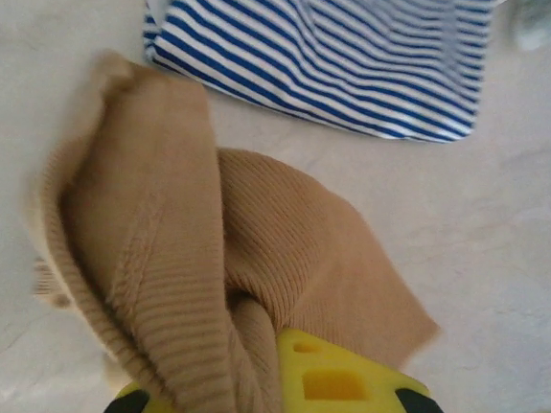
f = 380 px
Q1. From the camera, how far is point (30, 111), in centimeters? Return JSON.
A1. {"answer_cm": 20.4}

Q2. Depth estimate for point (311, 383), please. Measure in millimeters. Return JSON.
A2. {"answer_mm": 71}

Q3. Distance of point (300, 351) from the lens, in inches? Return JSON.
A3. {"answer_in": 3.1}

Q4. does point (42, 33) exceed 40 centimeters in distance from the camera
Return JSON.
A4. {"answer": false}

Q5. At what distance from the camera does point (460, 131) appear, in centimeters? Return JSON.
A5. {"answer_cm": 30.3}

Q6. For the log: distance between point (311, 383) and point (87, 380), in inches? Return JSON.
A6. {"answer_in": 8.5}

